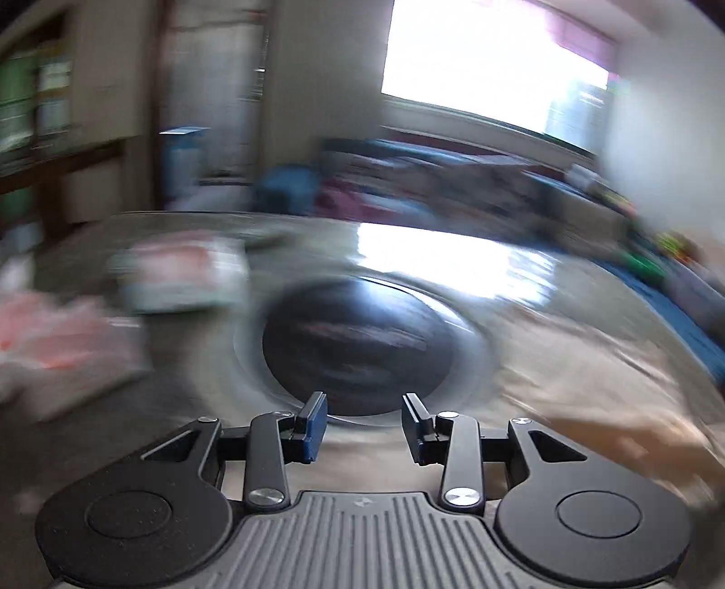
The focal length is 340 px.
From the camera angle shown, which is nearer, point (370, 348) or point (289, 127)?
point (370, 348)

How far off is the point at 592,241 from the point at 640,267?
383 millimetres

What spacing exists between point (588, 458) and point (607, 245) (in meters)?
2.409

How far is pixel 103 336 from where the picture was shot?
21.3 centimetres

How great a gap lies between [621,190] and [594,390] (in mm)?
2973

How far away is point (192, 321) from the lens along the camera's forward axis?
1.074 feet

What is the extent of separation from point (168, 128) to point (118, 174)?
18.55 inches

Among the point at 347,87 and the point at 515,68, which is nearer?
the point at 347,87

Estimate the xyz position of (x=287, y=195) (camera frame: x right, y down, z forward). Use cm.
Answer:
(-30.0, -47.5, 122.0)

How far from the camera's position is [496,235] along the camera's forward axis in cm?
179.6

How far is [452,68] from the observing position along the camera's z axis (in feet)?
6.969

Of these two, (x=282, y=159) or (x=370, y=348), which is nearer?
(x=370, y=348)

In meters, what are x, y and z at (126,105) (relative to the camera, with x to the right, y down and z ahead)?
(-1.565, -1.400, 1.466)

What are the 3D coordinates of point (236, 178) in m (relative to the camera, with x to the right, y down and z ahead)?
(-1.426, -1.553, 3.333)

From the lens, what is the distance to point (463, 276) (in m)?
0.500

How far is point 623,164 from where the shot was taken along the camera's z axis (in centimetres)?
208.8

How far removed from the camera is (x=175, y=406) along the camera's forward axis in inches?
9.39

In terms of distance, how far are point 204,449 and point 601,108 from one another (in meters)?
3.750

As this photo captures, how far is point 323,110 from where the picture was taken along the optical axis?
170.8cm

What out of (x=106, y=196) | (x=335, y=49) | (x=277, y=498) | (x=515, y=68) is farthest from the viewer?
(x=515, y=68)

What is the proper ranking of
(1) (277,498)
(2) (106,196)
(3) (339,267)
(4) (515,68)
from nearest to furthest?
(1) (277,498), (3) (339,267), (2) (106,196), (4) (515,68)

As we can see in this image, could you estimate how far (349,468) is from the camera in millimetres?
224

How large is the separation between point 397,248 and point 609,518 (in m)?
0.530
